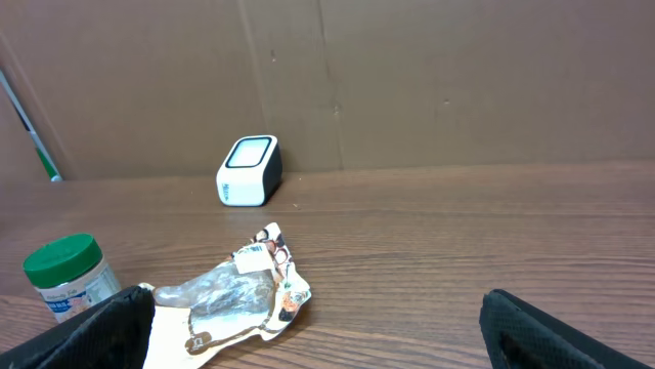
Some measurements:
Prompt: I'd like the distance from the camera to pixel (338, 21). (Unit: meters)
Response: 0.542m

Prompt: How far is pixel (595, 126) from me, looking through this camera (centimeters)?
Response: 50.5cm

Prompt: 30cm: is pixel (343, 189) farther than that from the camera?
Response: yes

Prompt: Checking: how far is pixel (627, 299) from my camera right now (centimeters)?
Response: 29.3cm

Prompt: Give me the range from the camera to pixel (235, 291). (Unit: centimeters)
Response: 34.0cm

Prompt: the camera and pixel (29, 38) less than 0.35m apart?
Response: no

